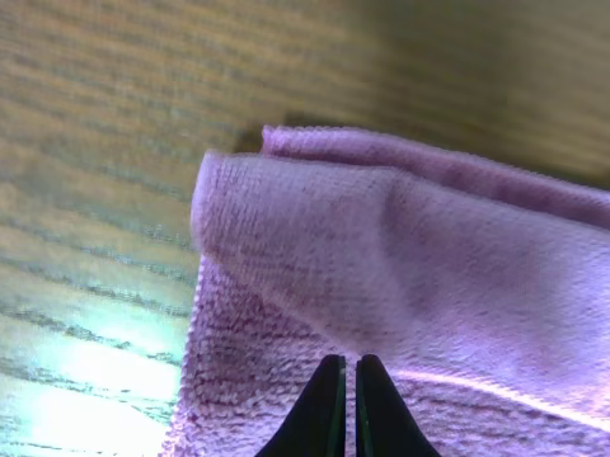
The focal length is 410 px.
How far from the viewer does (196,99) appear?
123mm

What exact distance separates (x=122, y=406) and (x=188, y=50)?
105mm

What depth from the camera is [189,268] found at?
0.125m

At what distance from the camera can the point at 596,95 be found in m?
0.134

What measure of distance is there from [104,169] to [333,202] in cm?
6.5

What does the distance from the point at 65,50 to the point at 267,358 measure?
0.334ft

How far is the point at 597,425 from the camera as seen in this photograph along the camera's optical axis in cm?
12.5

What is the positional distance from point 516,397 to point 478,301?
3.5cm

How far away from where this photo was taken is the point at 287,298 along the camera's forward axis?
11.7 centimetres

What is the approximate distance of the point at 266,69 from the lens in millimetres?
124

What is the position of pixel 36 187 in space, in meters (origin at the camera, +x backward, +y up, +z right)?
(-0.120, 0.011, -0.073)

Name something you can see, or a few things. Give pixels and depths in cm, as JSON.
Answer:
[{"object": "cloth", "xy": [472, 279], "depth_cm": 11.9}]

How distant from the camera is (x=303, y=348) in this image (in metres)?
0.119

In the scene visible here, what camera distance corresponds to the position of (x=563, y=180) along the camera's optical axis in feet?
0.437

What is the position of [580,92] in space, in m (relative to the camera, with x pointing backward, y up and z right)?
(-0.133, 0.047, 0.095)
